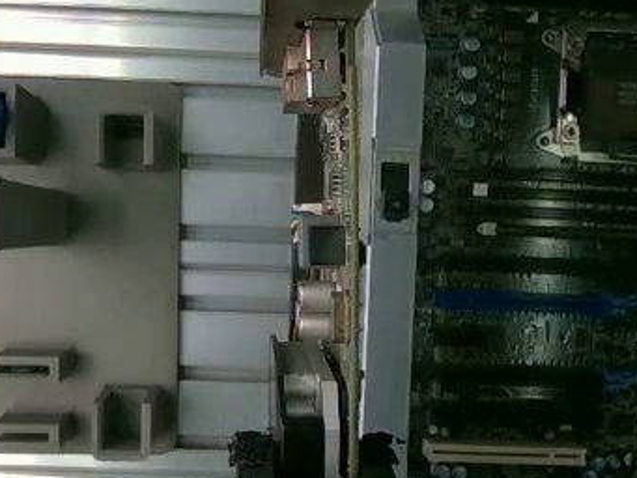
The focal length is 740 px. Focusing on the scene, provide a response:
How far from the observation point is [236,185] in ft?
1.352

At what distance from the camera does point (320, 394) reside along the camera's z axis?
142 mm

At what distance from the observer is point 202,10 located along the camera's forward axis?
0.408m

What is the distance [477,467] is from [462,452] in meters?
0.016

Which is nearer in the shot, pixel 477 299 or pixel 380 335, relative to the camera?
pixel 380 335

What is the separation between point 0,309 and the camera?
15.65 inches

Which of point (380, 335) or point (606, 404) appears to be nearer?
point (380, 335)

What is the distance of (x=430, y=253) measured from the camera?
0.404m

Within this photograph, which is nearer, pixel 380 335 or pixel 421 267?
pixel 380 335

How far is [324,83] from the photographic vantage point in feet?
0.468

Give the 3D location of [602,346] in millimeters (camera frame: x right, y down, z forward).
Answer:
(156, 59, 414)

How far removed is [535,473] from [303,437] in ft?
1.029

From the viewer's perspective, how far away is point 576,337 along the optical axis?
1.352ft

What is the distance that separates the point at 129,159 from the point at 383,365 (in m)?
0.202

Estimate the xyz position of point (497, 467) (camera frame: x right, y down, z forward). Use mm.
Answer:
(98, 125, 408)

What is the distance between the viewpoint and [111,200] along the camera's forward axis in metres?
0.402

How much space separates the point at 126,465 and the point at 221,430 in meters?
0.058

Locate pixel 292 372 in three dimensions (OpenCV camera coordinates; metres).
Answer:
(-0.005, 0.027, 0.148)

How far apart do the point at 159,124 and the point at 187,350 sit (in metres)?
0.127

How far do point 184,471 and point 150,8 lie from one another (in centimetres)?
26.3

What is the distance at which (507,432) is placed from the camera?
40.9 centimetres
